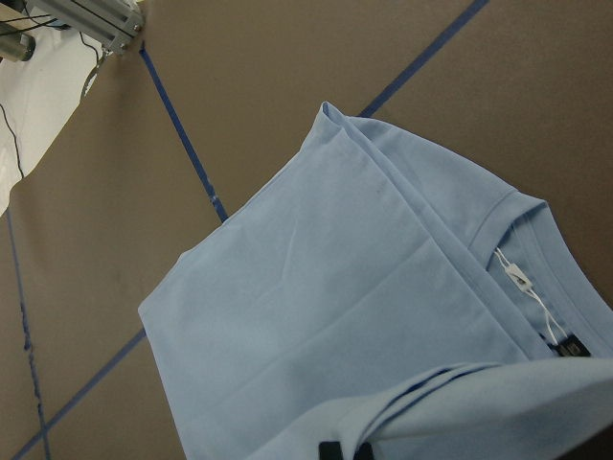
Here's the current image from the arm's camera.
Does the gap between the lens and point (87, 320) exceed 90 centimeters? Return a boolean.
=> false
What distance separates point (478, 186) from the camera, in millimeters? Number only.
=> 318
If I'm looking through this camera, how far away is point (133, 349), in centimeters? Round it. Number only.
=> 51
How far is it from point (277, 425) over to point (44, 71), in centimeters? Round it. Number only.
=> 105
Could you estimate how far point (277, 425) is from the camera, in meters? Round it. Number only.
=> 0.38
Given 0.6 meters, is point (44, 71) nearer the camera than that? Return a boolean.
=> false
